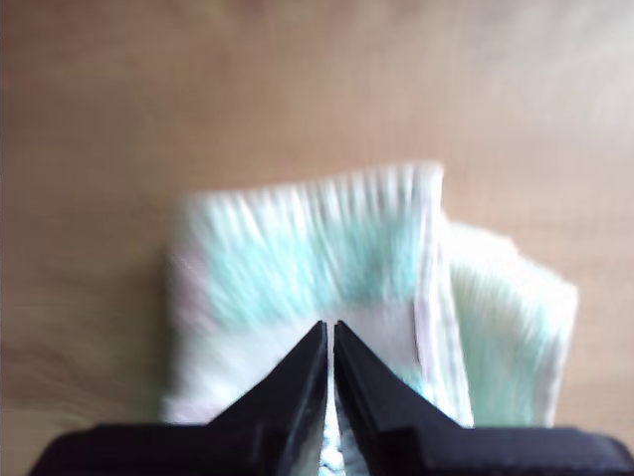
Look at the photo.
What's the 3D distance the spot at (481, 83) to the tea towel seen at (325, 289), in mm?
104 mm

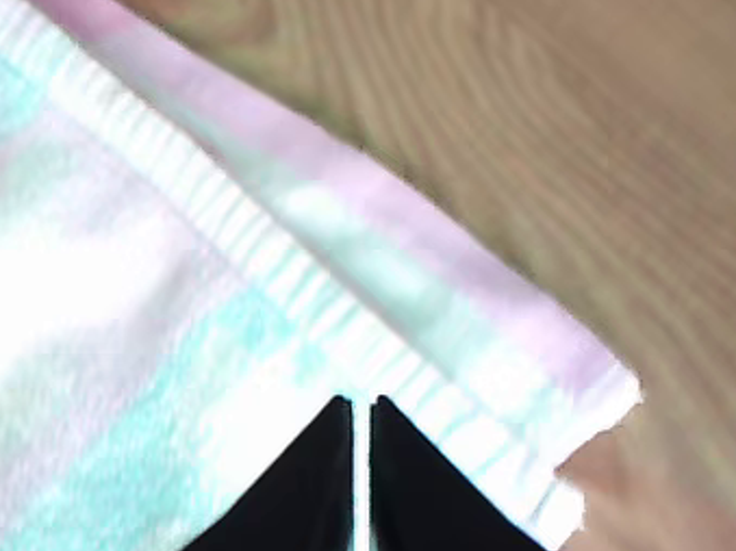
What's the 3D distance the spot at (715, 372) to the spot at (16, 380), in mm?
148 mm

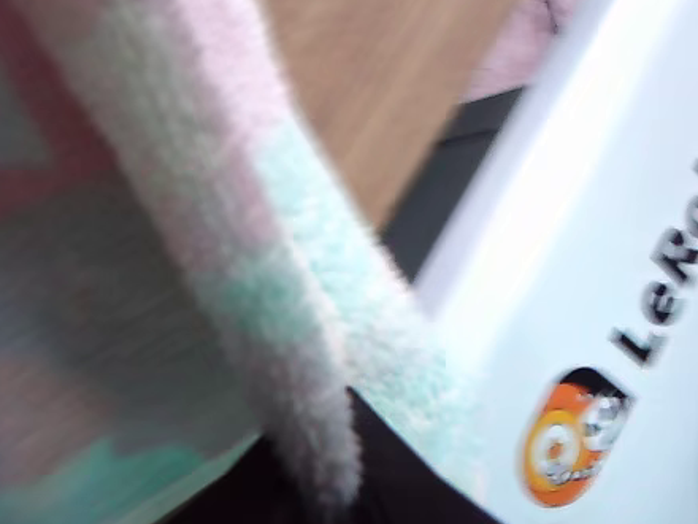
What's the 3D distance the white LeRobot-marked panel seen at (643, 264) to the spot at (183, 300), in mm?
157 mm

